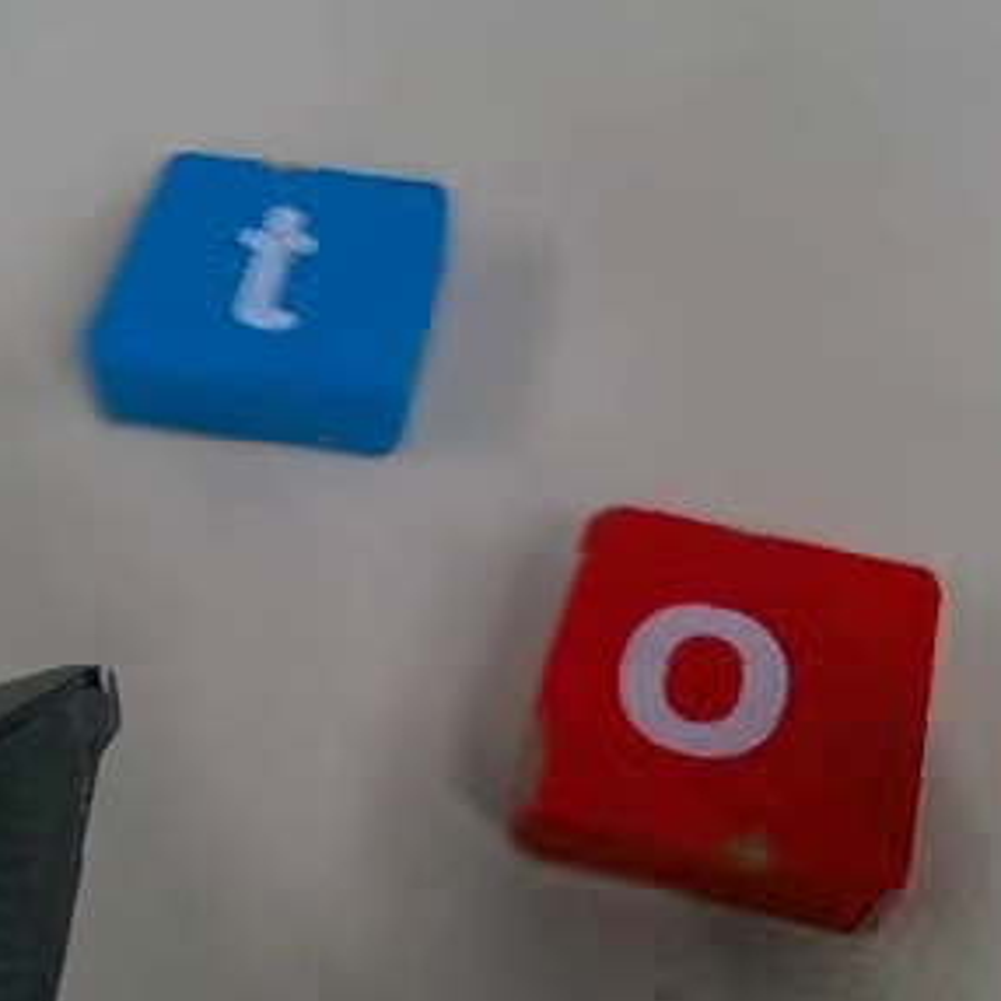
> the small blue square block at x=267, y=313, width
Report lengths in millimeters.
33 mm
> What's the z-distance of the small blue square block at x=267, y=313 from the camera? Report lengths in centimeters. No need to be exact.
14 cm
